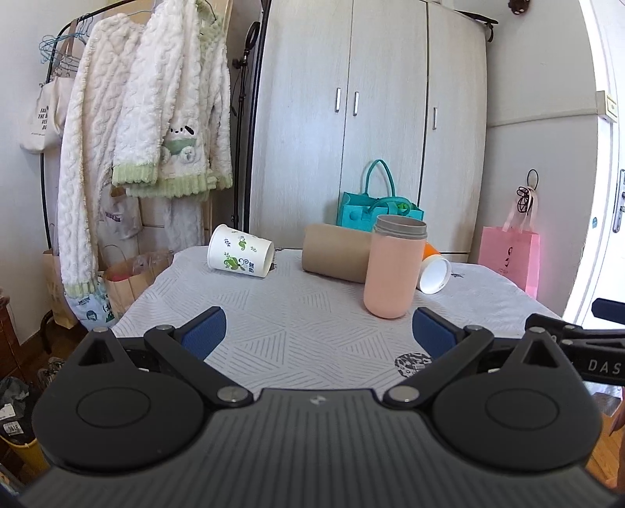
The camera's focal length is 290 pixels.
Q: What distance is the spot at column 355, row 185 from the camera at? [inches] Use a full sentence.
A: The camera is separated from the spot at column 355, row 185 by 43.9 inches.
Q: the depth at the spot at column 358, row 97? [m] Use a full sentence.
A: Looking through the camera, the spot at column 358, row 97 is about 1.024 meters away.
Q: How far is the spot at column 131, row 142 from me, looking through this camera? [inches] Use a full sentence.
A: From the lens, the spot at column 131, row 142 is about 21.7 inches away.
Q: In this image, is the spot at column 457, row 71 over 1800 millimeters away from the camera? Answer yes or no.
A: no
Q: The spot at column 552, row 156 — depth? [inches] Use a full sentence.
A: In this image, the depth of the spot at column 552, row 156 is roughly 30.0 inches.
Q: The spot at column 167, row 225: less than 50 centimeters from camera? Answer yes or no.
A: no
